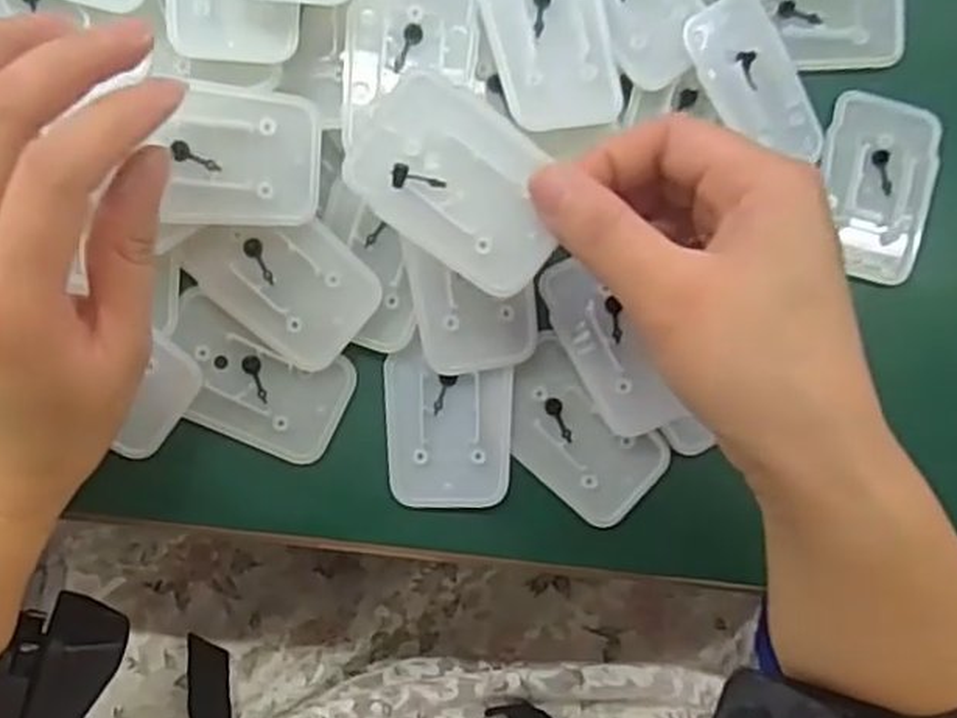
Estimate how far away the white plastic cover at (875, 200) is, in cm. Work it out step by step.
Opposite edges: (894, 100), (854, 279)
Real size ≈ 7.0 cm
Size in pixels = √((894 - 854)² + (279 - 100)²) = 183 px
Focal length ≈ 870 px
Distance = focal length × real size / size in pixels = 870 × 7.0 / 183 = 33.3 cm
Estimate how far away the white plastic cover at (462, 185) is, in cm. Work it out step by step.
Opposite edges: (370, 113), (555, 250)
Real size ≈ 7.1 cm
Size in pixels = √((555 - 370)² + (250 - 113)²) = 230 px
Distance = focal length × real size / size in pixels = 870 × 7.1 / 230 = 26.9 cm
